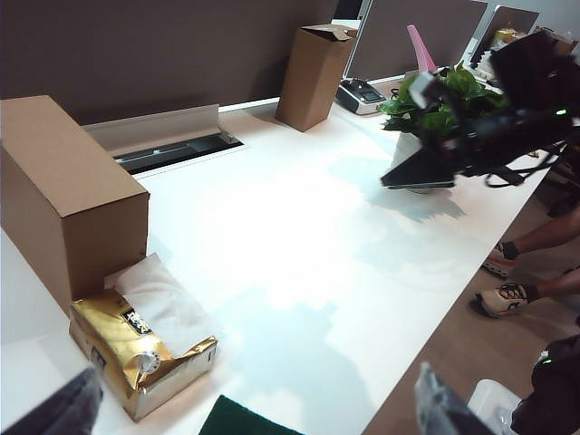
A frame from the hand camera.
To line the gripper up with the cardboard box at (75, 210), it needs to move 205 mm left.
Straight-line range from the fingertips to the tissue pack: 365 mm.
Along the gripper's pointing direction, the cardboard box at (75, 210) lies ahead of the fingertips by 282 mm.
